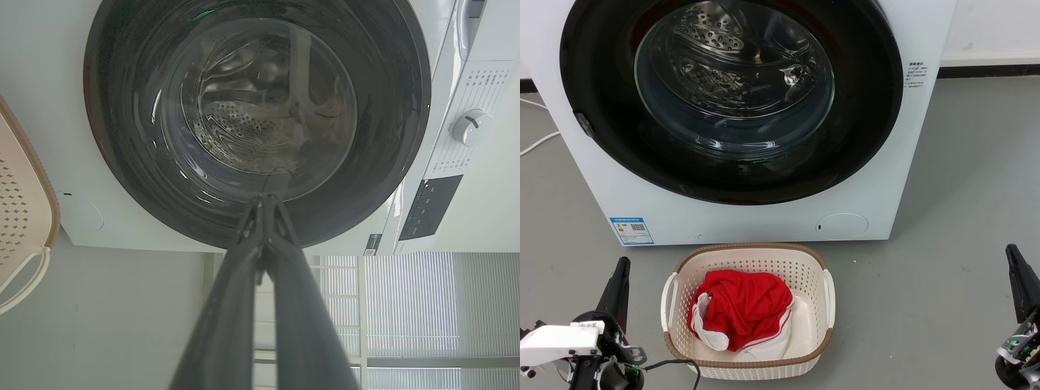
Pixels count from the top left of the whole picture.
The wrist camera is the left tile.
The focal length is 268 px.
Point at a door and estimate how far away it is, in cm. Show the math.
Pixel: (130, 163)
Endpoints: (90, 124), (426, 124)
Span in the image = 426 - 90 = 336 px
Actual span: about 50.3 cm
Distance = focal length * actual span / span in the image = 268 * 50.3 / 336 = 40.1 cm
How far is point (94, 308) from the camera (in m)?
0.752
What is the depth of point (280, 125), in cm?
48.0
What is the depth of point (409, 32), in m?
0.323
